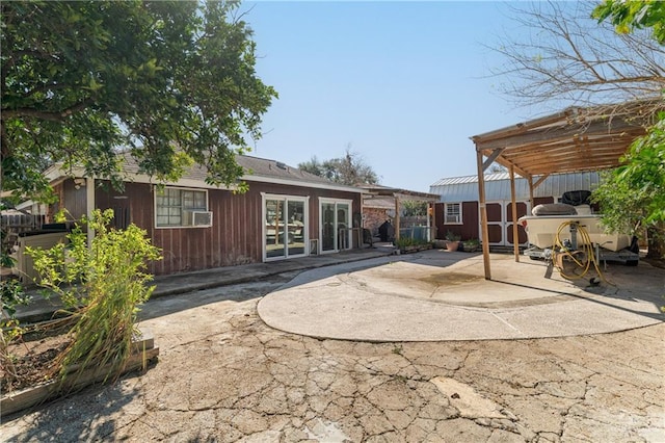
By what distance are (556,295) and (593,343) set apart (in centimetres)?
211

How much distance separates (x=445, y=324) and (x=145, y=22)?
415 cm

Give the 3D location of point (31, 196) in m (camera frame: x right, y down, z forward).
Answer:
(-2.61, -0.22, 2.69)

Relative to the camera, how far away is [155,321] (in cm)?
412

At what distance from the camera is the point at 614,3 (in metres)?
1.61

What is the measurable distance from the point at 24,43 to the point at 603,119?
673 centimetres

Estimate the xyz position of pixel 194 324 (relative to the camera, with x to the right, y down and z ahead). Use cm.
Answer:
(-178, 133, 400)

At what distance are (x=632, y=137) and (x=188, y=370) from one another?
899cm

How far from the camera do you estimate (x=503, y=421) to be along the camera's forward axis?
2008mm

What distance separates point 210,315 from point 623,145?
32.2ft

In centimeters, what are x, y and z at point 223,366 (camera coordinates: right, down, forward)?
(-99, 133, 283)

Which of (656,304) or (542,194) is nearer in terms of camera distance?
(656,304)

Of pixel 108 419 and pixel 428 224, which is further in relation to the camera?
pixel 428 224

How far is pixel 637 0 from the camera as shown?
145 centimetres

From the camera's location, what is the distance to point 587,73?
387cm

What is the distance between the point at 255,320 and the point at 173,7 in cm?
344

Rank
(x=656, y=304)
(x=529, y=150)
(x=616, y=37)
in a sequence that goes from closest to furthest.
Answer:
1. (x=616, y=37)
2. (x=656, y=304)
3. (x=529, y=150)

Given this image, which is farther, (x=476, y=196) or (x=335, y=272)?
(x=476, y=196)

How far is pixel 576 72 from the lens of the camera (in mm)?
3922

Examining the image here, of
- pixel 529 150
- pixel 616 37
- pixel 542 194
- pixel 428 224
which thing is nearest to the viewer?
pixel 616 37

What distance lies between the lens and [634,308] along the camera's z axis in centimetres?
432

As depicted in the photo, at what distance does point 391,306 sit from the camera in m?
4.61

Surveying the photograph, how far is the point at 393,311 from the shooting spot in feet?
14.3
